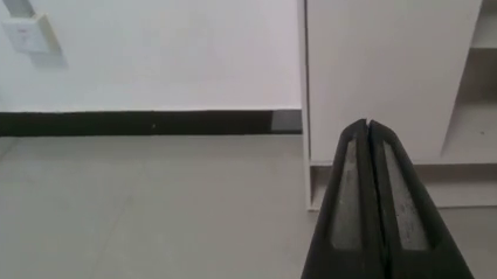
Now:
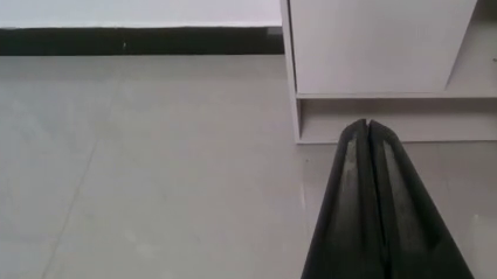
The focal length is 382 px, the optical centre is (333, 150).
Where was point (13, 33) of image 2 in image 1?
[58, 116]
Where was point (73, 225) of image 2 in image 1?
out of view
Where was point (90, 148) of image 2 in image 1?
[116, 216]
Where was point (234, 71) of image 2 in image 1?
[250, 148]
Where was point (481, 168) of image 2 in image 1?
[479, 231]
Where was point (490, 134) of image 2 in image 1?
[485, 200]
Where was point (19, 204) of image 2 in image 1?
[45, 267]
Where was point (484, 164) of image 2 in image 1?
[482, 227]
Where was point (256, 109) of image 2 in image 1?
[270, 180]
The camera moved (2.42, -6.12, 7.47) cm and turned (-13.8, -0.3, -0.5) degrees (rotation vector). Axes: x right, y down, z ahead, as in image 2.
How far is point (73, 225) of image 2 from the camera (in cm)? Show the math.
Same point in image 1: out of view, so can't triangulate
Depth ≈ 69.2 cm
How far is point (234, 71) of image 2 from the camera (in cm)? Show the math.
Same point in image 1: (250, 148)
Lens distortion: small
With the camera's turn undone = (250, 148) rotated by (13.8, 0.3, 0.5) degrees = (250, 53)
Shift in y = 53 − 71 = -18 px
Pixels from centre = 53 − 150 = -97 px
Depth = (focal length × move down − pixels from centre × move ahead) ÷ shift = (382 × (-6.12) − (-97) × 7.47) ÷ (-18) = (-2337.84 − (-724.59)) ÷ (-18) = -1613.25 ÷ (-18) = 89.6 cm
